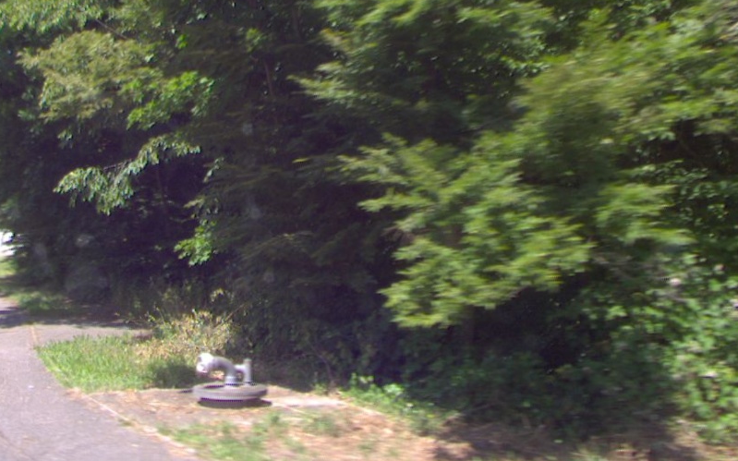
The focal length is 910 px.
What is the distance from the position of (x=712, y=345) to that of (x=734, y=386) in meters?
0.41

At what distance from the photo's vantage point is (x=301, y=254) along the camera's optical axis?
869 centimetres

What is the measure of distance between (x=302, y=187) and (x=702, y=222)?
3.49m

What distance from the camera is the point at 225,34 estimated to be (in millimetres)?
8088

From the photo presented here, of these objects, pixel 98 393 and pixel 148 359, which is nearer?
pixel 98 393

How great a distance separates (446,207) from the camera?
20.1 feet

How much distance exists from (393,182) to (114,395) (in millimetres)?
3398

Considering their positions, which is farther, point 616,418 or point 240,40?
point 240,40

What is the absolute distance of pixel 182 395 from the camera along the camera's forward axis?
319 inches

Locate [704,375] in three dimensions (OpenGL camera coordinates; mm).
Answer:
(2328, -1003, -7140)

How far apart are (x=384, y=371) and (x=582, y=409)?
1.95 meters

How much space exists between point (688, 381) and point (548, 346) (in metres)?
2.44

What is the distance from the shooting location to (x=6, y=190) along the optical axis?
80.3 ft

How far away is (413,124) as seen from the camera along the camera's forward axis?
22.5 feet

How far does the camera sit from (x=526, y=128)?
6712 millimetres

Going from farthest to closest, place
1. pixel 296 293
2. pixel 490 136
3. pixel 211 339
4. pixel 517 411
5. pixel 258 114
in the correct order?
pixel 211 339 > pixel 258 114 > pixel 296 293 > pixel 517 411 > pixel 490 136

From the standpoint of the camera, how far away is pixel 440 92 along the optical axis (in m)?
7.60

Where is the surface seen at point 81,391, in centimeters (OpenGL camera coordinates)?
(-264, -144, -805)

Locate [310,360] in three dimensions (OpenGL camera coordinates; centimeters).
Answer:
(-63, -133, -970)

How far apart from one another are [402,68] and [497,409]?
8.69ft

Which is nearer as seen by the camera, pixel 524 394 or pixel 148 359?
pixel 524 394

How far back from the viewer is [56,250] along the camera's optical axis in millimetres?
21570

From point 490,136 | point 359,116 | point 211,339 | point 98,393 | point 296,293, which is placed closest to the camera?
point 490,136
